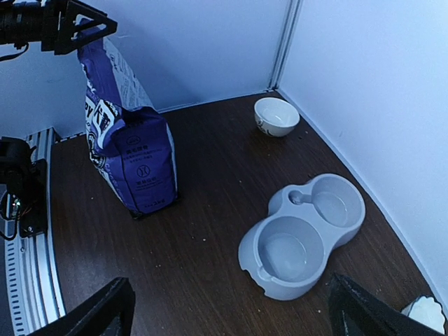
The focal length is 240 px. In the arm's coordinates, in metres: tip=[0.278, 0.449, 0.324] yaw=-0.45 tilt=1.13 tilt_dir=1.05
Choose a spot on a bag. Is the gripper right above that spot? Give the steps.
Bag: at (129, 140)
Going straight down, the gripper lands at: (204, 325)
Offset right in the picture ≈ -0.120 m
Offset up in the picture ≈ 0.207 m
Picture right, in the arm's axes = (cos(yaw), sin(yaw)) = (cos(-0.45), sin(-0.45)) = (0.900, -0.435)
Picture up, in the arm's axes = (-sin(yaw), cos(yaw)) = (0.435, 0.900)
Move = offset right · picture right + offset up · picture up = -0.120 · (0.900, -0.435) + 0.207 · (0.435, 0.900) = (-0.018, 0.238) m
New position = tip + move = (0.278, 0.449) + (-0.018, 0.238) = (0.260, 0.687) m
Distance to move = √((-0.018)² + 0.238²) = 0.239 m
Lined up (within 0.02 m)? 0.239 ≥ 0.02, so no
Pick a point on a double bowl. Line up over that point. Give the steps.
Double bowl: at (304, 234)
Going straight down, the gripper lands at: (204, 325)
Offset right in the picture ≈ 0.179 m
Offset up in the picture ≈ 0.158 m
Picture right, in the arm's axes = (cos(yaw), sin(yaw)) = (cos(-0.45), sin(-0.45)) = (0.900, -0.435)
Picture up, in the arm's axes = (-sin(yaw), cos(yaw)) = (0.435, 0.900)
Move = offset right · picture right + offset up · picture up = 0.179 · (0.900, -0.435) + 0.158 · (0.435, 0.900) = (0.230, 0.064) m
New position = tip + move = (0.278, 0.449) + (0.230, 0.064) = (0.508, 0.513) m
Distance to move = √(0.230² + 0.064²) = 0.239 m
Lined up before moving (within 0.02 m)? 0.239 ≥ 0.02, so no
